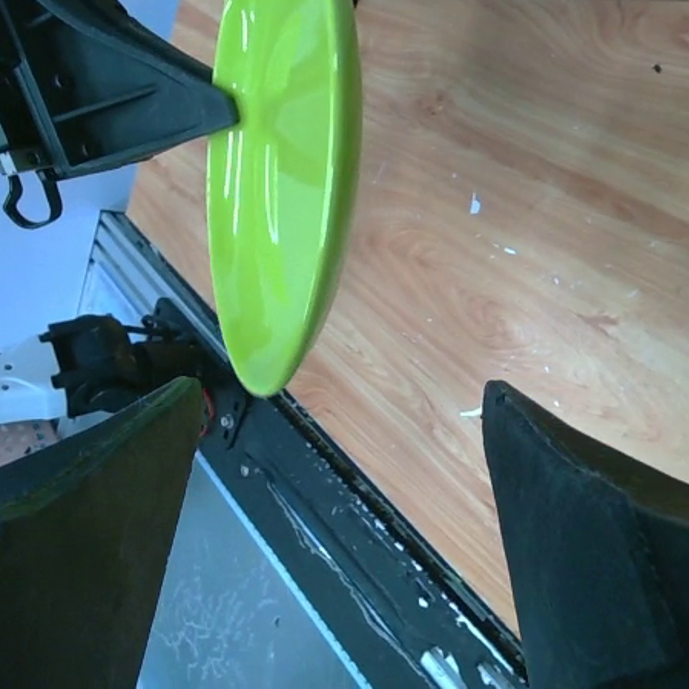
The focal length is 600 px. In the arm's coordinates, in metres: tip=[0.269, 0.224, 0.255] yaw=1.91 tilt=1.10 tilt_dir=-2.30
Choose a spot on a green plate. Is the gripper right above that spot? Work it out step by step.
Green plate: at (283, 171)
Spot straight below the gripper: (656, 363)
Offset right in the picture ≈ -0.058 m
Offset up in the picture ≈ 0.073 m
Picture right, in the arm's axes = (cos(yaw), sin(yaw)) = (cos(1.91), sin(1.91)) = (-0.333, 0.943)
Picture up, in the arm's axes = (-sin(yaw), cos(yaw)) = (-0.943, -0.333)
Move = offset right × picture right + offset up × picture up = -0.058 × (-0.333, 0.943) + 0.073 × (-0.943, -0.333) = (-0.050, -0.079) m
Goal = tip + move = (0.269, 0.224) + (-0.050, -0.079) = (0.219, 0.145) m
Distance to move = √((-0.050)² + (-0.079)²) = 0.093 m
Lined up (within 0.02 m)? 0.093 ≥ 0.02, so no
